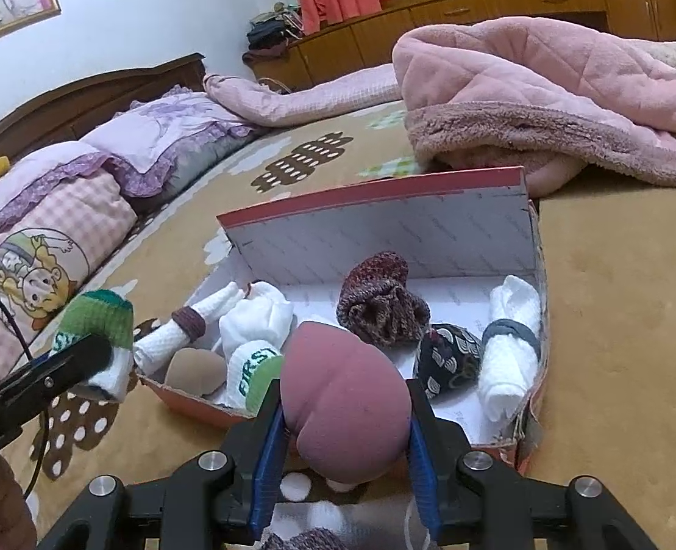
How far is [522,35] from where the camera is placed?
14.12 inches

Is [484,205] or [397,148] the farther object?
[397,148]

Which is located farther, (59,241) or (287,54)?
(287,54)

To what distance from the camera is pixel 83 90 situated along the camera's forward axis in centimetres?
125.0

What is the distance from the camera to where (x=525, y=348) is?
16.9cm

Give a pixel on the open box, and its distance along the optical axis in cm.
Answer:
(383, 243), 29.0 cm

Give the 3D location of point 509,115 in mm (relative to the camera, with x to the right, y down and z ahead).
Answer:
(161, -153, 306)

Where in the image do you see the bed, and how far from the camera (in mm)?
(653,340), 162 mm

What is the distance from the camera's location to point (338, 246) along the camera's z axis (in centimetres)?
31.2

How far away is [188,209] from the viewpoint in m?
0.83

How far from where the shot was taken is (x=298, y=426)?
0.09 m

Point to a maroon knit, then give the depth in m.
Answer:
(380, 309), 0.229 m

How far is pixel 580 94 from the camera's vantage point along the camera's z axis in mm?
348

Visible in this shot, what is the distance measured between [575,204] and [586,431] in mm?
225

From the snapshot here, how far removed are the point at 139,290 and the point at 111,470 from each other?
373mm

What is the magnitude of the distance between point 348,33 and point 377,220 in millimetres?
2206

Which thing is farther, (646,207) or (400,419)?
(646,207)

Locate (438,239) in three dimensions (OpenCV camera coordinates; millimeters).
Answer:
(73, -26, 265)

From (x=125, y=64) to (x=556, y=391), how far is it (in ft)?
6.96

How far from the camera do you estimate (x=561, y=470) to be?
137mm
